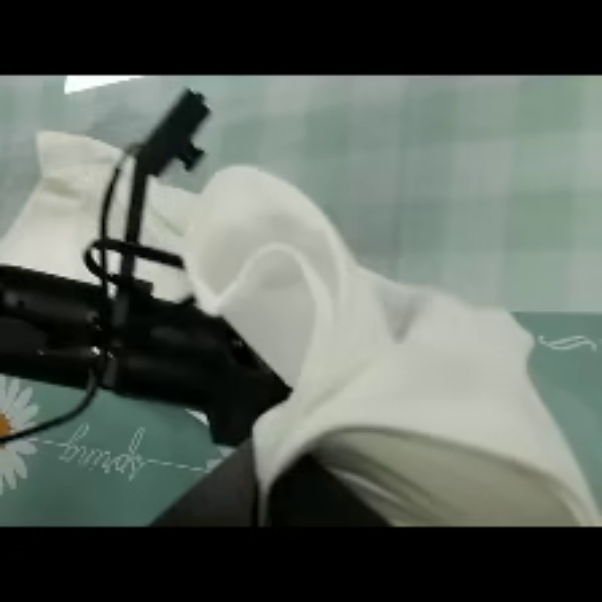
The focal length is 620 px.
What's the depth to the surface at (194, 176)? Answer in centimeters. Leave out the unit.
53.8
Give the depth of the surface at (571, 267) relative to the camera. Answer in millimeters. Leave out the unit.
384
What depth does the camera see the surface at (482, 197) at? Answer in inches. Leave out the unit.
16.4
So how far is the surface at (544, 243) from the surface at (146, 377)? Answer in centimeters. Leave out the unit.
26.3
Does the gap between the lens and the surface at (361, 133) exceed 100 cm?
No.
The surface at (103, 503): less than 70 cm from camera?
Yes.
